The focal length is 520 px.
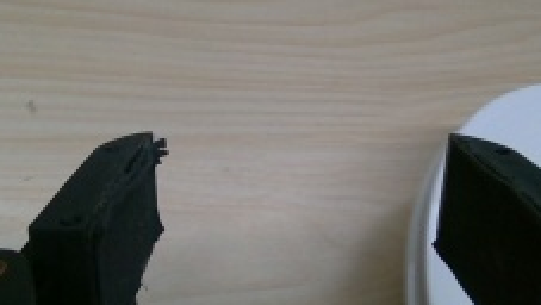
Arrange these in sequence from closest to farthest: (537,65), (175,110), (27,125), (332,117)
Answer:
(27,125) → (175,110) → (332,117) → (537,65)

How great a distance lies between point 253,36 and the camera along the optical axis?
232mm

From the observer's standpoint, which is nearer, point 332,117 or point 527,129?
point 527,129

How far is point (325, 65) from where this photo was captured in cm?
23.5

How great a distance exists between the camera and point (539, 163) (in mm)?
175

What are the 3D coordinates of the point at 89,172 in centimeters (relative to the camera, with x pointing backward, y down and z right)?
(-8.5, 0.3, -3.0)

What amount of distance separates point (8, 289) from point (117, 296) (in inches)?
0.72

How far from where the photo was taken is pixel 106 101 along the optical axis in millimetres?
189

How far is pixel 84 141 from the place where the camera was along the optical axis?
17.6 cm

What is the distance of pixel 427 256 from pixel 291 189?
6.4 cm

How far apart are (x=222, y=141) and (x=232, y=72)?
0.121 ft

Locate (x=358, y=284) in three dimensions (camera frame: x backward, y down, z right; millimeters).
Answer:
(-175, 44, 29)

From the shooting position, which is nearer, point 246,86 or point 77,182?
point 77,182

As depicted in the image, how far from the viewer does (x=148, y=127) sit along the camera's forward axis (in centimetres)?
18.8

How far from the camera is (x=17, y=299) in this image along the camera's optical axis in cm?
6.1

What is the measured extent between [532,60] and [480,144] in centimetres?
22.0

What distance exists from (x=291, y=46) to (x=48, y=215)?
0.18 m

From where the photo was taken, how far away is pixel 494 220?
0.09 metres

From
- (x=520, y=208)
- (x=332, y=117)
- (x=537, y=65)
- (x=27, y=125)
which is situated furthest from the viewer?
(x=537, y=65)

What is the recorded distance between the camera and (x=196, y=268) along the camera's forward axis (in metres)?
0.16

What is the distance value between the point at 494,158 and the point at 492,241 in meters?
0.01

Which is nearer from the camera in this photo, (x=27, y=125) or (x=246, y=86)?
(x=27, y=125)

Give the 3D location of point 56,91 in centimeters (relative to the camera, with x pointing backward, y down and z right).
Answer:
(-18.5, -2.2, -7.8)
